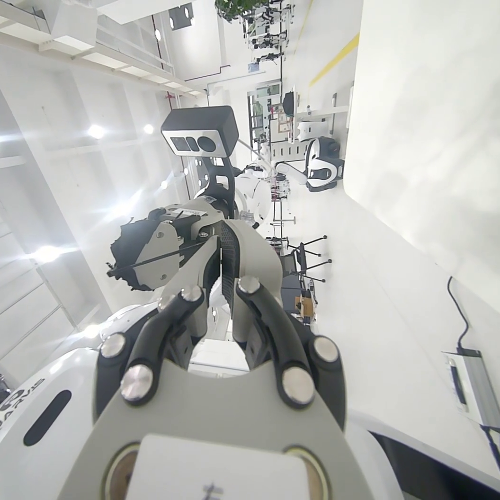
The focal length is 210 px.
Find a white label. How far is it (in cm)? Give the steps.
Position in the image: (173, 468)
Edge pixels: (135, 467), (305, 467)
Span in pixels = 305 − 135 = 170 px
Actual span ≈ 3.8 cm
Depth = focal length × actual span ÷ span in pixels = 210 × 3.8 ÷ 170 = 4.7 cm
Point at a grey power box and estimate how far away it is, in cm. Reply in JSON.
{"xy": [465, 372], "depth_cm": 89.1}
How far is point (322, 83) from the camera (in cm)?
318.5
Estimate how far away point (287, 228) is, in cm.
530.4
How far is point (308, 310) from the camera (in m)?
4.16
